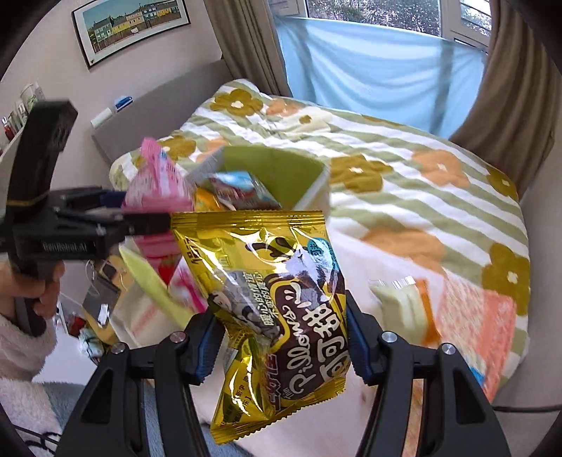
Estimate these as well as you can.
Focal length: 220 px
Prompt: Measure the straight-line distance from pixel (282, 155) to pixel (352, 84). [cm] A rough figure will do.
Response: 122 cm

Prompt: I'd like the distance from the camera to pixel (282, 155). [cm] A rough figure will do.
Response: 37 cm

Prompt: Need to know if pixel (359, 152) is further from the camera than pixel (219, 90).
Response: no

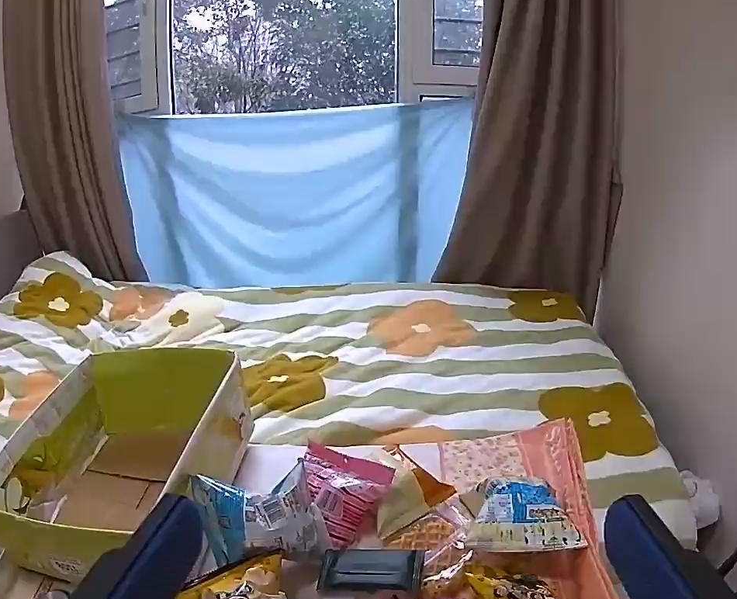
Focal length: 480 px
Prompt: Measure the straight-line distance from pixel (496, 317) to pixel (358, 376). [cm] A rough figure will do.
Response: 47 cm

Prompt: I'd like the distance from the camera to pixel (86, 86). [cm] A rough figure will do.
Response: 136 cm

Prompt: Need to know if pixel (496, 317) is further from the camera than pixel (240, 73).
Response: no

